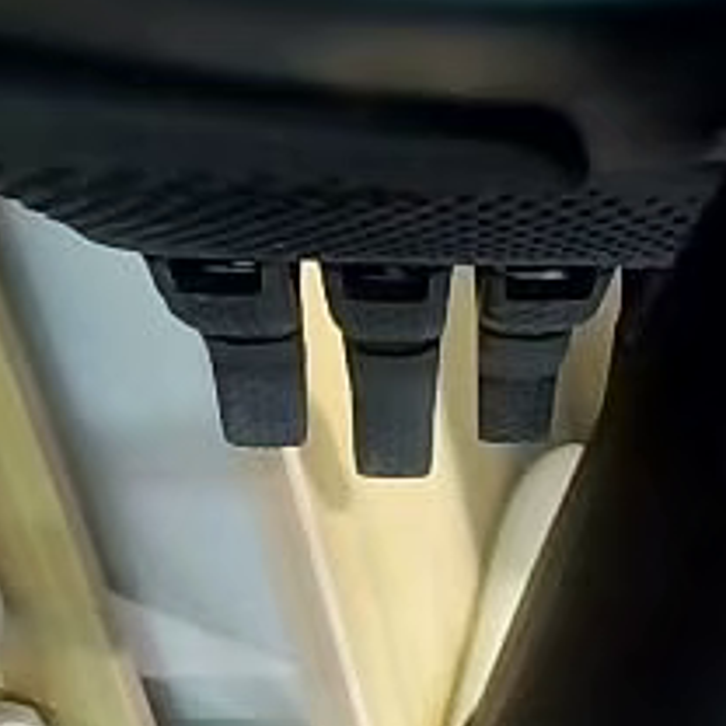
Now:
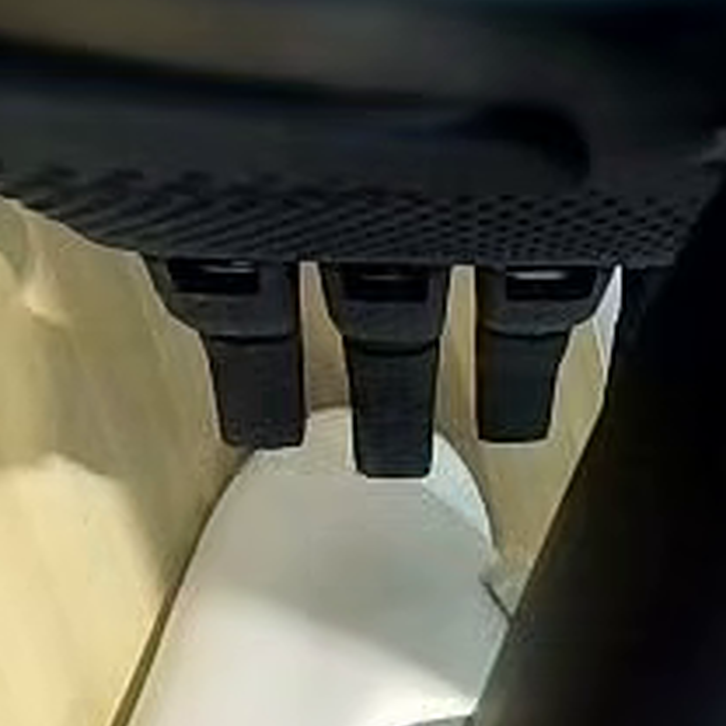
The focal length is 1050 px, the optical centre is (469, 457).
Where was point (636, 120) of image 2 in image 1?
on the gripper
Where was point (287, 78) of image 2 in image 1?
on the gripper
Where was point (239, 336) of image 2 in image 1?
on the gripper
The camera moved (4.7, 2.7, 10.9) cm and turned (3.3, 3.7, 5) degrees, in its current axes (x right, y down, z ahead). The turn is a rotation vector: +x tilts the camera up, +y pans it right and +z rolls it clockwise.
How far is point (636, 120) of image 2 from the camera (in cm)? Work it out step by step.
In image 1: it moves with the camera, so can't triangulate
Estimated depth ≈ 6.1 cm
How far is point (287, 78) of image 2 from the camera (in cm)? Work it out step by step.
In image 1: it moves with the camera, so can't triangulate
Estimated depth ≈ 5.6 cm
